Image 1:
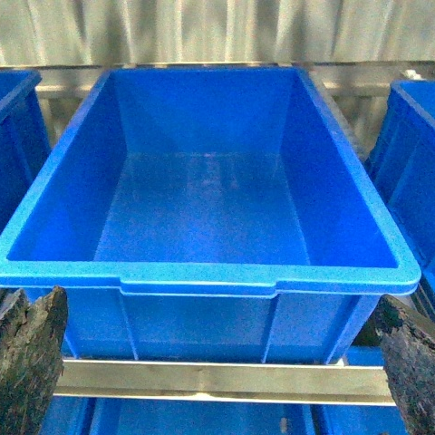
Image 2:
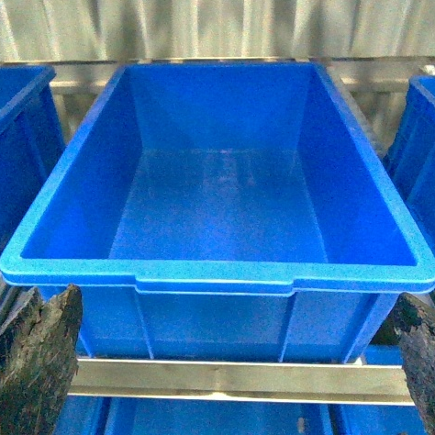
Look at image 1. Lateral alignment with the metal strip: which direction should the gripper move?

right

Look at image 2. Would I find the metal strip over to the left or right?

right

